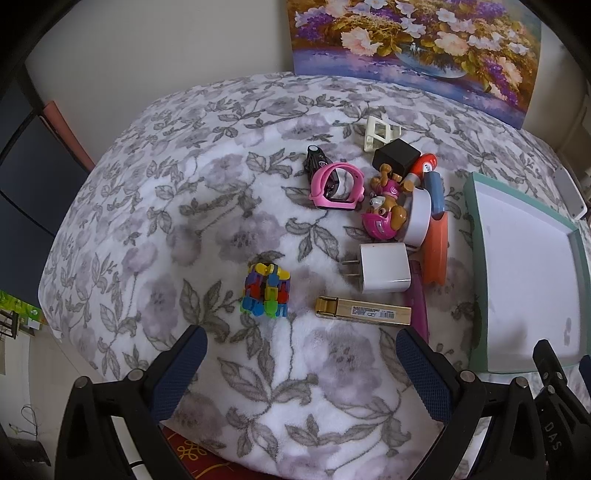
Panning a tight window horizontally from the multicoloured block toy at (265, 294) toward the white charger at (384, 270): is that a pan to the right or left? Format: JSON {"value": "right"}
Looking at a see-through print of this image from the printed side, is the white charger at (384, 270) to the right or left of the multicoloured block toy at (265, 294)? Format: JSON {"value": "right"}
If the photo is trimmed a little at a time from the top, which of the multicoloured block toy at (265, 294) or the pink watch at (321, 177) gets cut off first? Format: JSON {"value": "the pink watch"}
